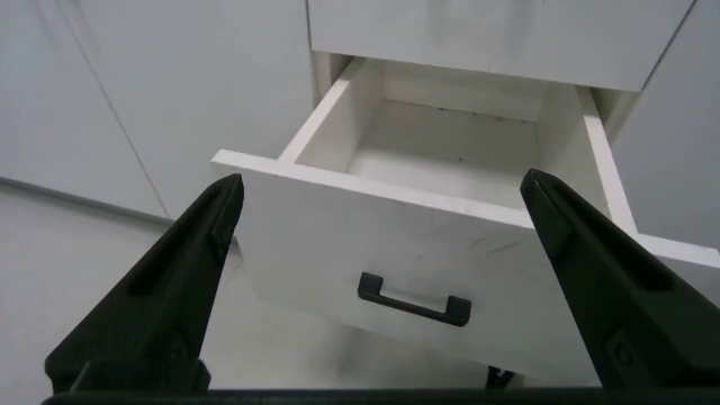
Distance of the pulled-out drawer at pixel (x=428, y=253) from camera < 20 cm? no
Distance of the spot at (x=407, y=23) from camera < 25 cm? no
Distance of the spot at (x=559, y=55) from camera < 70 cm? yes
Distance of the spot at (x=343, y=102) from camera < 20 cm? no
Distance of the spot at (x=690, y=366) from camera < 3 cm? no
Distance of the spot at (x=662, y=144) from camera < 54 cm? yes
